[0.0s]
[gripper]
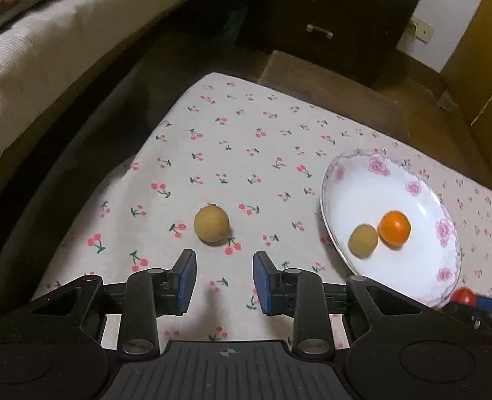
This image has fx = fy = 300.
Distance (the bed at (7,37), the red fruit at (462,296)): 37.5 cm
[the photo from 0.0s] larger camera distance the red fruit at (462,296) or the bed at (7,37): the red fruit
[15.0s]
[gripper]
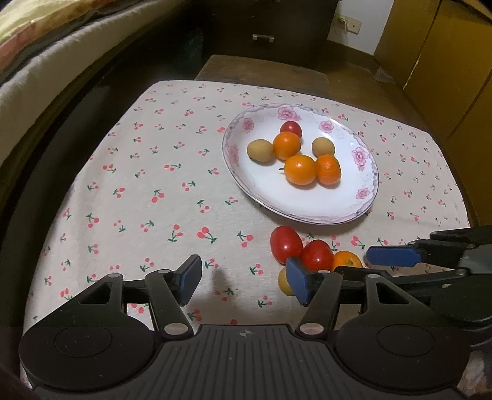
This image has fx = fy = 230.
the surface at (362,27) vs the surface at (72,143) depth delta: 68.9 cm
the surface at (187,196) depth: 23.4 cm
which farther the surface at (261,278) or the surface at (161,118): the surface at (161,118)
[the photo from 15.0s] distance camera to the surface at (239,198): 24.0 cm
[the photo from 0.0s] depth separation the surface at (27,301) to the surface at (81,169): 5.9 cm
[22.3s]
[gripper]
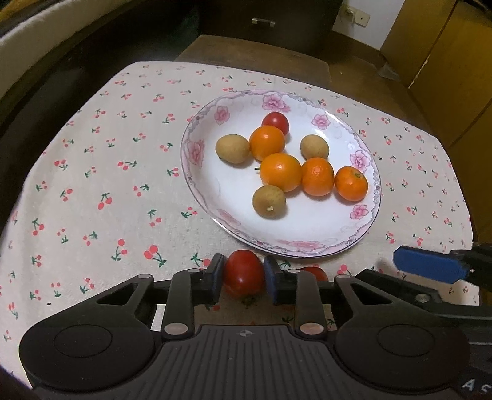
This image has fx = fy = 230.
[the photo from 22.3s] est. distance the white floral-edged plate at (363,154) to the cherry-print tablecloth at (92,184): 26.8 cm
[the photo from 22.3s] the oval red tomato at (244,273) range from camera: 13.7 cm
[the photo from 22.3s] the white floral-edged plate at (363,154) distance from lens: 21.2 cm
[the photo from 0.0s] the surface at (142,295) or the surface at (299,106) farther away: the surface at (299,106)
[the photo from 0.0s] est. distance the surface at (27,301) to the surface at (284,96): 38.6 cm
